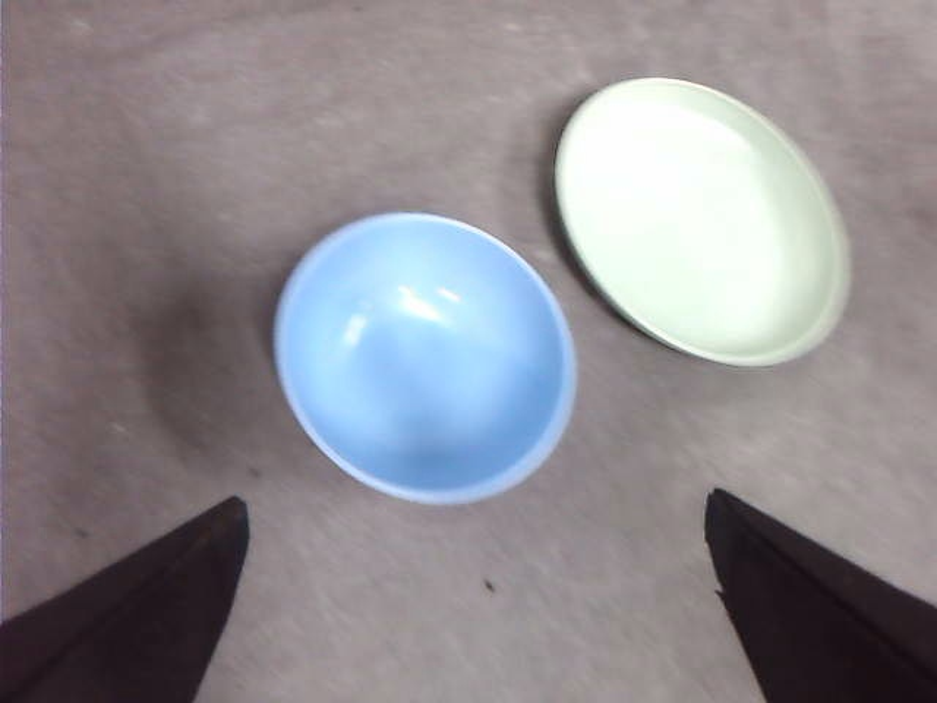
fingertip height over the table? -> 20.9 centimetres
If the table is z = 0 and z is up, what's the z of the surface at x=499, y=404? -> 1.9 centimetres
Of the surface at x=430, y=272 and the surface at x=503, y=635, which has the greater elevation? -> The surface at x=430, y=272
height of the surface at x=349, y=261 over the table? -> 4.1 centimetres
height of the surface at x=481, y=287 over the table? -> 2.9 centimetres
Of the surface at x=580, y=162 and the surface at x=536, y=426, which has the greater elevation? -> The surface at x=536, y=426
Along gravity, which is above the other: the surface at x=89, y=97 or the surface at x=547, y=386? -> The surface at x=547, y=386
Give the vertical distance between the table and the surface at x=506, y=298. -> 3.2 centimetres
